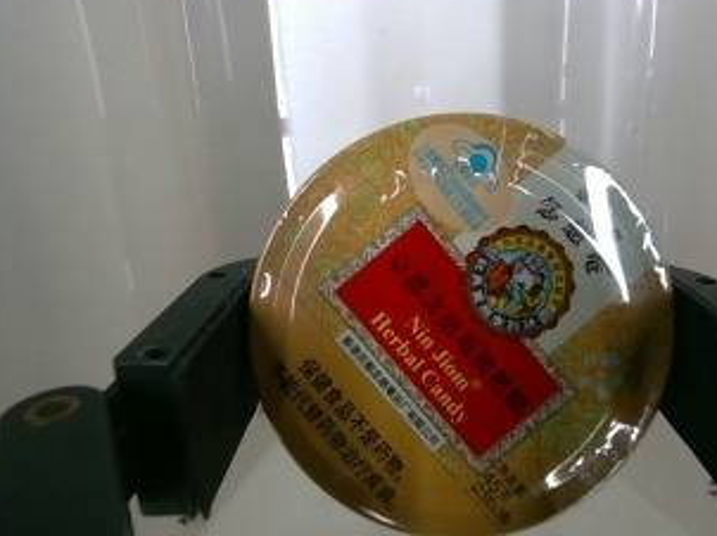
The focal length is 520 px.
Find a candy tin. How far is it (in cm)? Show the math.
Location: (461, 318)
Edge pixels: (252, 323), (670, 323)
Size in pixels = 670 - 252 = 418 px
Physical size ≈ 6.8 cm
Distance from the camera = focal length × physical size / size in pixels = 520 × 6.8 / 418 = 8.5 cm
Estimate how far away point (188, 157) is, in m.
0.179
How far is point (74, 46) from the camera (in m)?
0.168
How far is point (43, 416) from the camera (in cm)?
6.0
